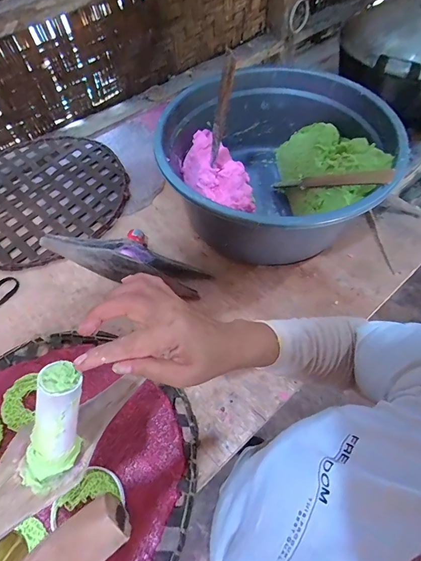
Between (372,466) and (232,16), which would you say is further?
(232,16)

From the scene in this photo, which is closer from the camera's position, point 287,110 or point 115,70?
point 287,110

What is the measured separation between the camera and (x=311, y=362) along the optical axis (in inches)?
13.64

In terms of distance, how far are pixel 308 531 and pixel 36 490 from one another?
21.7 centimetres

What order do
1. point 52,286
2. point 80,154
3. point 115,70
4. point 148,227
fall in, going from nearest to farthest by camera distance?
point 52,286 → point 148,227 → point 80,154 → point 115,70

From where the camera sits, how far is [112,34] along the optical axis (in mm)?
803

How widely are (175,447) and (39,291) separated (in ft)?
1.192

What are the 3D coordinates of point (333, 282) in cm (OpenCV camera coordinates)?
(22.3, 0.2, 59.3)

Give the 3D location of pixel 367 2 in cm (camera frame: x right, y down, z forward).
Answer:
(54.6, -96.6, 111.0)

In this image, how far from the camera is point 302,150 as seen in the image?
0.645 metres

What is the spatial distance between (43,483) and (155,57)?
1066 mm

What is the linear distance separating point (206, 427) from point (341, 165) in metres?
0.478

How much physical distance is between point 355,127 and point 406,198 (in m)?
0.577

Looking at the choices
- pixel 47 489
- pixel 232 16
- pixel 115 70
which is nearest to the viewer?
pixel 47 489

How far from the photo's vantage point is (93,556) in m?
0.171

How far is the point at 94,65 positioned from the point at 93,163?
297mm

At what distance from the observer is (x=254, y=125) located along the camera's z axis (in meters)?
0.726

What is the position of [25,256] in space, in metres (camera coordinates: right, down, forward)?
(-0.355, -0.047, 0.615)

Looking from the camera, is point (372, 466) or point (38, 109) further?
point (38, 109)

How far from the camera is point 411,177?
39.96 inches

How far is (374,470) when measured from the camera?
0.230m

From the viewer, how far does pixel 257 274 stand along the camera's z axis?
0.604 m

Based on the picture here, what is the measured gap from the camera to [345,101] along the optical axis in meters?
0.606
